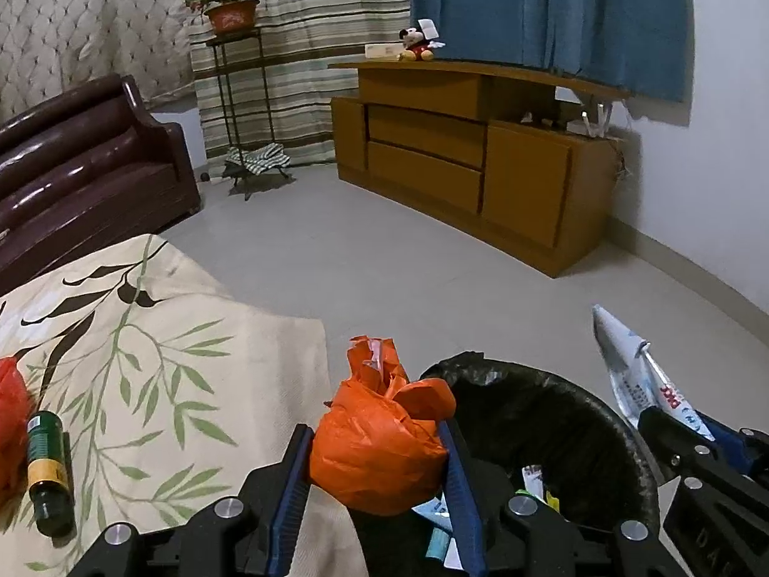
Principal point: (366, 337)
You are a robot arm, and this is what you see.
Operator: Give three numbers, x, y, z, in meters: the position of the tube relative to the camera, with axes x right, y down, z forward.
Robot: 0.118, 0.014, 0.149
